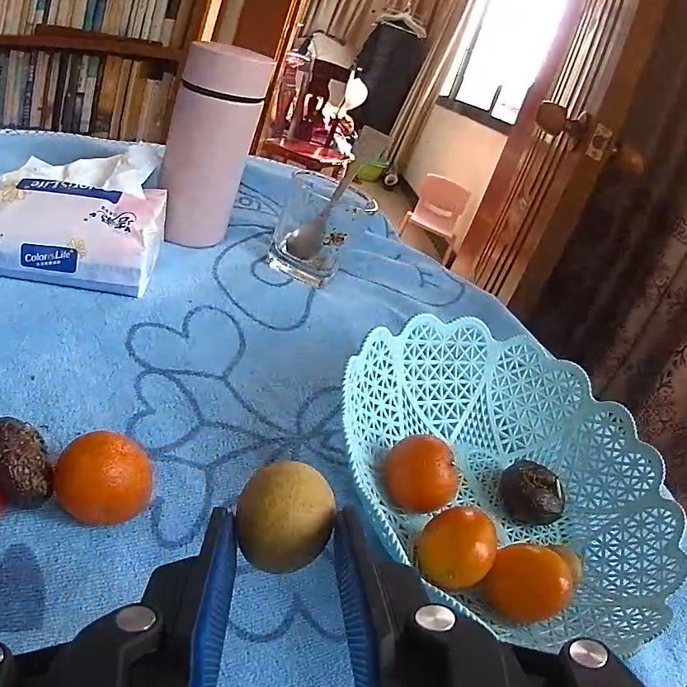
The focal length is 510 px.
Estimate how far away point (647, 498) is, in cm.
23.9
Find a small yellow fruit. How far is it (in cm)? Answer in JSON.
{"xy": [287, 501], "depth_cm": 11.5}
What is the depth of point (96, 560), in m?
0.18
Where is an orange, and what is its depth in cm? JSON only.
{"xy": [104, 472], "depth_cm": 17.6}
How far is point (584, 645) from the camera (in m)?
0.06
